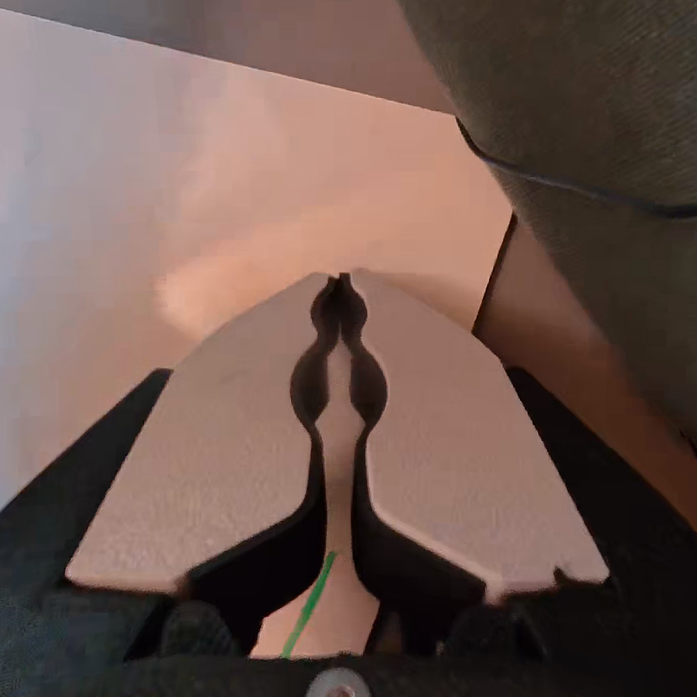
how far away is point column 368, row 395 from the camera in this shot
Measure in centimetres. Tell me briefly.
Somewhere near 10.1 cm.
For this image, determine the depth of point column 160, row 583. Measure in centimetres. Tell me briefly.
Somewhere near 6.5 cm.
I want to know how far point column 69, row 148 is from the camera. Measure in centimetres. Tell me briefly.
Maybe 16.7 cm.
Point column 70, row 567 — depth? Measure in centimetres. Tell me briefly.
That's 6.6 cm.
